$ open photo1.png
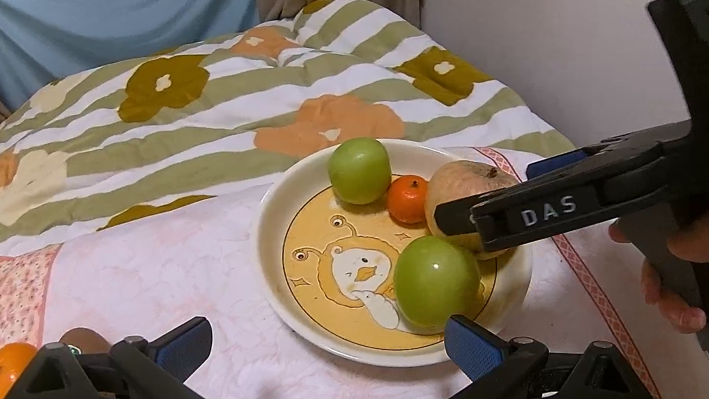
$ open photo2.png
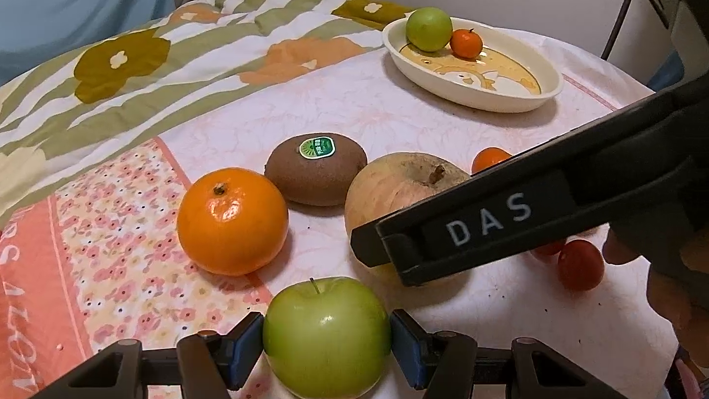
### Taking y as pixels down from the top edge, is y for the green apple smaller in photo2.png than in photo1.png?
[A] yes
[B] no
B

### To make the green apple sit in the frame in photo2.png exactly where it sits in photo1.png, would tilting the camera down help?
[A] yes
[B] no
A

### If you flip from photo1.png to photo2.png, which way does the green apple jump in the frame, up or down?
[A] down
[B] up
A

